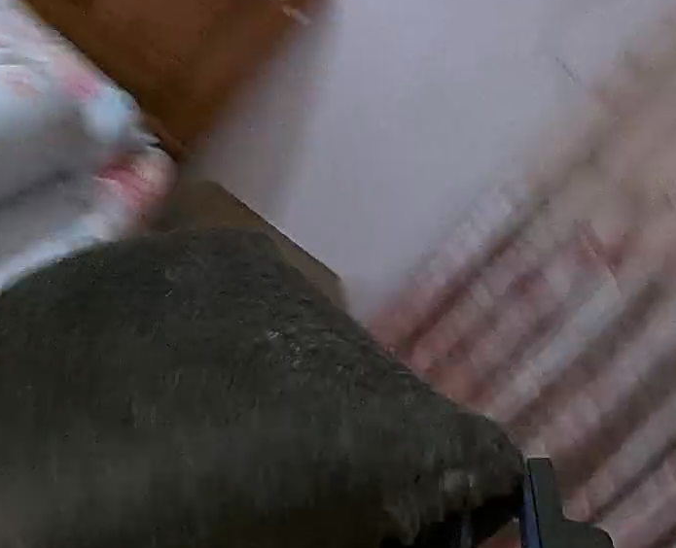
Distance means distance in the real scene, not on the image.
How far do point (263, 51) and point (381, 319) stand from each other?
80.6 cm

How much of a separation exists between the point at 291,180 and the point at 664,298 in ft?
3.56

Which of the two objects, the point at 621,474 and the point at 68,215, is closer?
the point at 621,474

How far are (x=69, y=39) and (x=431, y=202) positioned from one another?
1117 millimetres

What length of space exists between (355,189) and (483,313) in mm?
568

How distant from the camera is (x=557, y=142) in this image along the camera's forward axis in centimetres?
144.8

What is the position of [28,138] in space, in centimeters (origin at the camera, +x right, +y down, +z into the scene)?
(-47.2, -20.0, 79.5)

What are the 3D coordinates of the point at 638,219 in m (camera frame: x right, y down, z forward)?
(0.575, -0.114, 1.052)

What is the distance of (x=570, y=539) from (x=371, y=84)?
1601mm

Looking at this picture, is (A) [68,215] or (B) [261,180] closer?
(A) [68,215]

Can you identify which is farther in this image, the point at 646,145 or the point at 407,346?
the point at 407,346

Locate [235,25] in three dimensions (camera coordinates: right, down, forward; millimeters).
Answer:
(-289, -626, 1435)

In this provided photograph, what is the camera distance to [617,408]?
831 millimetres

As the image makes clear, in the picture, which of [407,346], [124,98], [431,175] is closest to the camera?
[124,98]

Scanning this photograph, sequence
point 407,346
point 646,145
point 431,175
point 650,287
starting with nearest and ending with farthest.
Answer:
point 650,287 < point 646,145 < point 407,346 < point 431,175

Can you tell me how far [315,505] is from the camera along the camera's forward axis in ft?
0.26

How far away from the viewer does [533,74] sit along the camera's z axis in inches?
61.82

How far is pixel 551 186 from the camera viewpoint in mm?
1368

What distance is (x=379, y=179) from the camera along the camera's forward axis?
5.503 feet

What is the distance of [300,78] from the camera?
1.57 meters

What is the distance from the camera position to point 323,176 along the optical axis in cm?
167.2

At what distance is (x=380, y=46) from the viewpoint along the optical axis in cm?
154.4

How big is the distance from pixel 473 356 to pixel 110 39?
119.1cm
